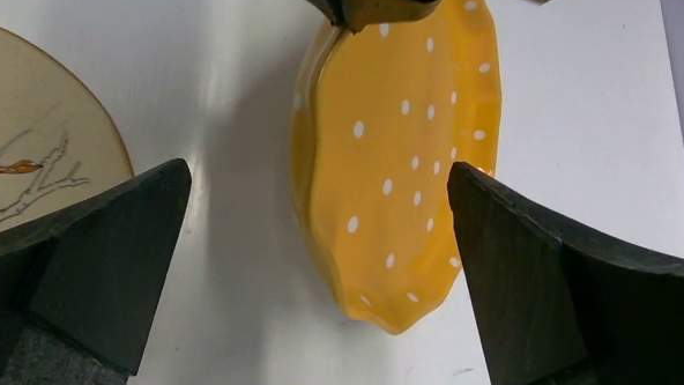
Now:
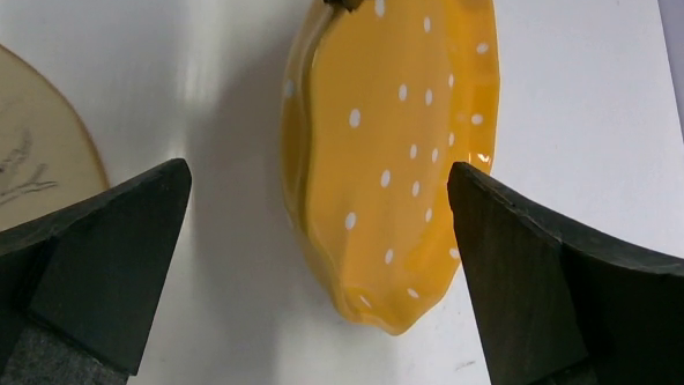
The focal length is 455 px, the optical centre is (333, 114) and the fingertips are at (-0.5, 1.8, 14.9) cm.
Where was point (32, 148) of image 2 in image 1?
[69, 147]
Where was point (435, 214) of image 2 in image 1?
[436, 223]
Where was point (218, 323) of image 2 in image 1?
[226, 317]
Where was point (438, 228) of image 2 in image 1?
[439, 237]
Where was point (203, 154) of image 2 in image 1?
[219, 157]
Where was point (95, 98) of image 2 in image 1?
[125, 101]
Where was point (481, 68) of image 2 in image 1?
[483, 87]
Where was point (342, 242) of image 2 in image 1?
[345, 244]
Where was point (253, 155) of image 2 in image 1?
[265, 159]
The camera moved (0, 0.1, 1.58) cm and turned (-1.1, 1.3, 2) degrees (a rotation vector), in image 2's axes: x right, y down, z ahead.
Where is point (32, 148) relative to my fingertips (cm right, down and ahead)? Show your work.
Same point in image 1: (69, 147)
Lens distortion: small
Without the rotation = (69, 147) rotated by (1.1, -1.3, -2) degrees = (57, 148)
Shift in x = 57 − 32 = 25 px
Pixels from centre = 57 − 333 = -276 px
Depth = (focal length × move right − pixels from centre × move ahead) ÷ shift = (455 × 0 − (-276) × 1.58) ÷ 25 = (0 − (-436.08)) ÷ 25 = 436.08 ÷ 25 = 17.4 cm
Right of the camera = (x − centre x) × depth ÷ focal length = (32 − 333) × 17.4 ÷ 455 = -11.5 cm
Down from the camera = (y − centre y) × depth ÷ focal length = (148 − 114) × 17.4 ÷ 455 = 1.3 cm
From the fingertips = (right, down, depth) − fingertips = (-11.5, 1.3, 17.4) − (-0.5, 1.8, 14.9) = (-11.0, -0.5, 2.5) cm
Between the fingers? no
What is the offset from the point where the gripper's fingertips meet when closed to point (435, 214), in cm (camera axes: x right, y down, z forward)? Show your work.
Same point in image 1: (436, 223)
Lens distortion: small
Without the rotation = (436, 223) rotated by (1.1, -1.3, -2) degrees = (428, 210)
Shift in x = 428 − 435 = -7 px, too small to triangulate
Depth ≈ 25.7 cm
Right of the camera = (x − centre x) × depth ÷ focal length = (435 − 333) × 25.7 ÷ 455 = 5.8 cm
Down from the camera = (y − centre y) × depth ÷ focal length = (214 − 114) × 25.7 ÷ 455 = 5.6 cm
From the fingertips = (right, down, depth) − fingertips = (5.8, 5.6, 25.7) − (-0.5, 1.8, 14.9) = (6.3, 3.8, 10.8) cm
Between the fingers? no
